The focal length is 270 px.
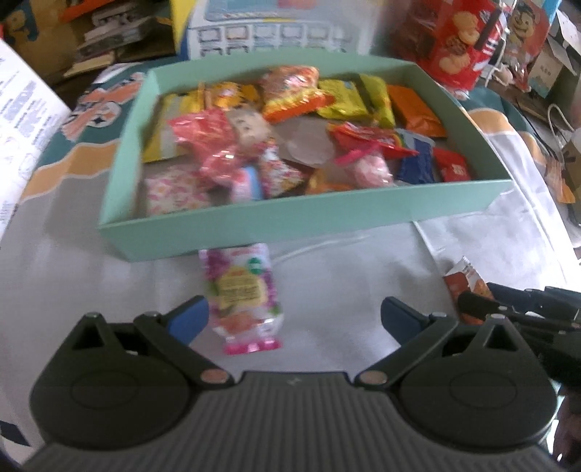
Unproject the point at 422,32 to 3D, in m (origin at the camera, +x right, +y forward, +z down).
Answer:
(0.238, 0.352, -0.367)

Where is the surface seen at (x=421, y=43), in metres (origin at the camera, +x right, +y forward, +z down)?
(0.239, 0.370, -0.352)

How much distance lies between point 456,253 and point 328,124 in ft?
0.658

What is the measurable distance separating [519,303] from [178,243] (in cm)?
29.0

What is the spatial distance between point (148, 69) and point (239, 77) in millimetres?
215

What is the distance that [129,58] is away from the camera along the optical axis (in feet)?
1.265

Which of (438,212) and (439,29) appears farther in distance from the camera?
(439,29)

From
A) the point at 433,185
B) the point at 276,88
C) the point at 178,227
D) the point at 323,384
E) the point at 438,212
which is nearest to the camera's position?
the point at 323,384

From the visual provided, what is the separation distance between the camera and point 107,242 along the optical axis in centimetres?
20.7

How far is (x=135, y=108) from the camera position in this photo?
22.7 cm

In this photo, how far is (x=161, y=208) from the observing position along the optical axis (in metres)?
0.215

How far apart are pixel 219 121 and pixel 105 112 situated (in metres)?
0.215

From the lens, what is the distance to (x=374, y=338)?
0.190 m

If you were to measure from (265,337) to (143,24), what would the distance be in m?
0.603

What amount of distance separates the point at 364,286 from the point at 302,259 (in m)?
0.055

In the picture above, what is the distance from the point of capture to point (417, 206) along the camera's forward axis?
0.721 ft

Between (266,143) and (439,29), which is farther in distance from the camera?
(439,29)

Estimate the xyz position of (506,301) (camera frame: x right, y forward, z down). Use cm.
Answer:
(18.9, 17.7, 6.1)

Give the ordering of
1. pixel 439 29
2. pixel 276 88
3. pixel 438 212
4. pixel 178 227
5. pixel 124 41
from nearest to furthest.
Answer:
pixel 178 227, pixel 438 212, pixel 276 88, pixel 439 29, pixel 124 41

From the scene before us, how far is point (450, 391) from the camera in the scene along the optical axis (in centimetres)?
4.8

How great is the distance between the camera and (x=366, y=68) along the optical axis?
1.080ft

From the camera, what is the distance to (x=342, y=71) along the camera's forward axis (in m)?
0.329

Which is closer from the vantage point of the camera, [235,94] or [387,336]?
[387,336]
